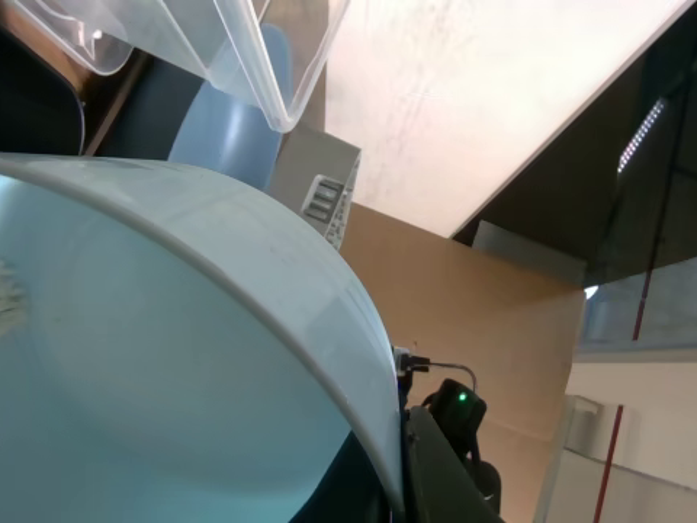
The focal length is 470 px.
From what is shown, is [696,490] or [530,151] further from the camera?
[696,490]

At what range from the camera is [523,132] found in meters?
0.709

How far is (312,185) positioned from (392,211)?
559mm

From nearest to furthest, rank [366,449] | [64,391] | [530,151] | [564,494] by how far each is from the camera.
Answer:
[366,449] → [64,391] → [530,151] → [564,494]

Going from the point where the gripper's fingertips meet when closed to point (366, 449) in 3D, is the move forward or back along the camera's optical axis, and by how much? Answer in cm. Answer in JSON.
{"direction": "back", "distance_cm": 2.7}

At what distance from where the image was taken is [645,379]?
2.179 m

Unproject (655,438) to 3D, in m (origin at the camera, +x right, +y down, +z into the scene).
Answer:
(1.468, 0.845, 2.117)

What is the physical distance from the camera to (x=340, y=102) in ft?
2.623

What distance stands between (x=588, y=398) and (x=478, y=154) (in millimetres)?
2375

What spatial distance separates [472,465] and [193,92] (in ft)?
1.823

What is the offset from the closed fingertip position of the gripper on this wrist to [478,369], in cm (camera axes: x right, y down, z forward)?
(32.7, 24.3, 109.0)

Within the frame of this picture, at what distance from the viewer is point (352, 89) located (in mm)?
754

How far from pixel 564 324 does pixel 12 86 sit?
4.221 feet

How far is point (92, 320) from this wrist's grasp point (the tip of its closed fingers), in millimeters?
80

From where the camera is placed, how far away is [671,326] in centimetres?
203.8

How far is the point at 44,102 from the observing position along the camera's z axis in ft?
0.566

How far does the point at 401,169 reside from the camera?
949 millimetres

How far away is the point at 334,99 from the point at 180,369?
73.3 cm

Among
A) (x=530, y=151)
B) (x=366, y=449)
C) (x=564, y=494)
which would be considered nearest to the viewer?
(x=366, y=449)

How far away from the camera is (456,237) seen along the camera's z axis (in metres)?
1.253

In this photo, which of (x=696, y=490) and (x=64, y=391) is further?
(x=696, y=490)

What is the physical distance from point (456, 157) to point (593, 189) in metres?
0.295

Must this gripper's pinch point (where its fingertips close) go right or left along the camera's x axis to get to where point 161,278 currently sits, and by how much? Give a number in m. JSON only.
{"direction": "left", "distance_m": 0.053}

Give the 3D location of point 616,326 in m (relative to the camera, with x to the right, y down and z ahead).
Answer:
(1.439, 0.347, 2.408)

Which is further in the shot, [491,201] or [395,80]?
[491,201]

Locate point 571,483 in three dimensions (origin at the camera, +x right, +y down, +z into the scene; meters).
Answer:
(1.375, 1.367, 2.779)

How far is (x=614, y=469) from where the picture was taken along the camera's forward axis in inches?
94.50
